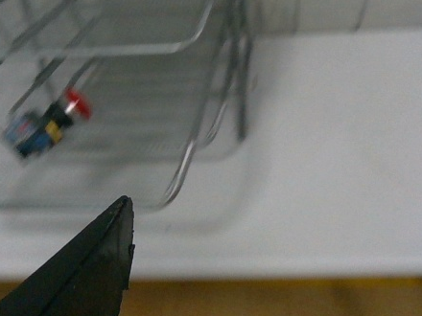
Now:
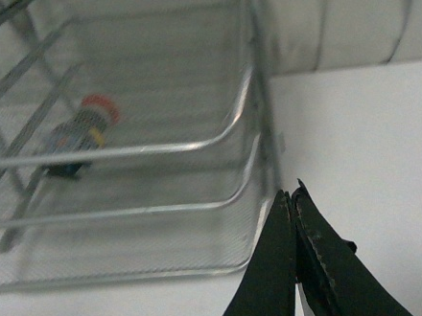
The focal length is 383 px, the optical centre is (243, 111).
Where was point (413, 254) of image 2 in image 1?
[332, 155]
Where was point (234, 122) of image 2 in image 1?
[197, 35]
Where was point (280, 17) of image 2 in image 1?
out of view
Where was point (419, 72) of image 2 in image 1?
[379, 38]
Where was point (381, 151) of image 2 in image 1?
[329, 92]
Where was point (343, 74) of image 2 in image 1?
[316, 36]
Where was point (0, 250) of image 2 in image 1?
hidden
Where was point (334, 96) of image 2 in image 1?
[304, 52]
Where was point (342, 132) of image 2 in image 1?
[303, 78]
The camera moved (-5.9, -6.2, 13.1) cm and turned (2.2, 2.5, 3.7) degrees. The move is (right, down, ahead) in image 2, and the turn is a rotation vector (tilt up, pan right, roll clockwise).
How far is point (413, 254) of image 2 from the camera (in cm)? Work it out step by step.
Match in image 1: (332, 155)
Lens distortion: small
Corrected for the turn = (332, 155) rotated by (-2.2, -2.5, -3.7) degrees = (318, 164)
Parallax in x = 318 - 413 = -95 px
Pixels from centre = 318 - 243 = 75 px
Depth = (focal length * move right - pixels from centre * move ahead) / parallax = (383 * (-5.9) - 75 * 13.1) / (-95) = (-2259.7 - 982.5) / (-95) = -3242.2 / (-95) = 34.1 cm
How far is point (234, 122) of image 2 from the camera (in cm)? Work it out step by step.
Match in image 1: (197, 35)
Lens distortion: small
Corrected for the turn = (197, 35) rotated by (-2.2, -2.5, -3.7) degrees = (176, 53)
Parallax in y = 53 - 122 = -69 px
Pixels from centre = 53 - 111 = -58 px
Depth = (focal length * move down - pixels from centre * move ahead) / parallax = (383 * (-6.2) - (-58) * 13.1) / (-69) = (-2374.6 - (-759.8)) / (-69) = -1614.8 / (-69) = 23.4 cm
